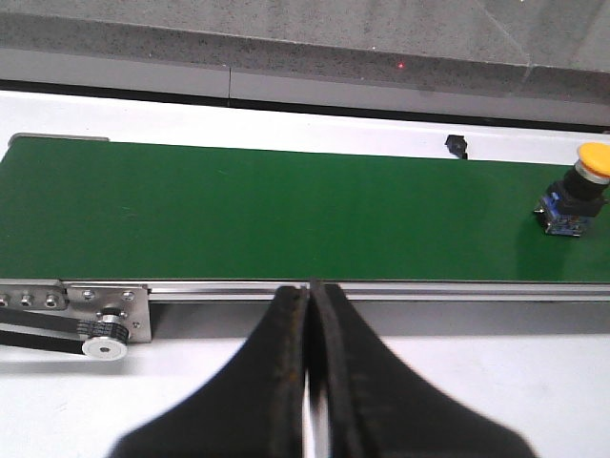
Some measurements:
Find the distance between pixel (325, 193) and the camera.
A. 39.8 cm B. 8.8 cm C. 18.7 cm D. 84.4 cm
A
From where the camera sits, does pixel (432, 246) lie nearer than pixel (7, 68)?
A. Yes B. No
A
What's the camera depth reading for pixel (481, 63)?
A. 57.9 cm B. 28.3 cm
A
